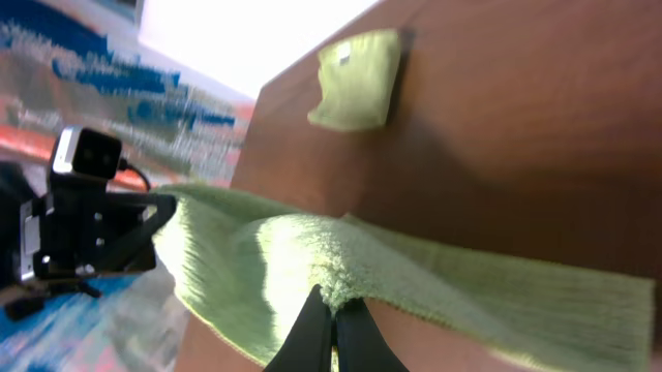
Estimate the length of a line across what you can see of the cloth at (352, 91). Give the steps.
Real span ≈ 13.6 cm
Edges: (346, 131), (363, 33)
Span in pixels = √((363 - 346)² + (131 - 33)²) = 99 px
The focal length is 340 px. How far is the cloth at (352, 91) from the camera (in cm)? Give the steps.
Depth = focal length × real span / span in pixels = 340 × 13.6 / 99 = 46.7 cm
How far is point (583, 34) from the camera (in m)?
0.26
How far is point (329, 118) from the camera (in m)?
0.51
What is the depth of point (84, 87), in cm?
96.6
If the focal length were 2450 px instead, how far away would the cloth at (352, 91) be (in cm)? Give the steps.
Depth = focal length × real span / span in pixels = 2450 × 13.6 / 99 = 336.6 cm
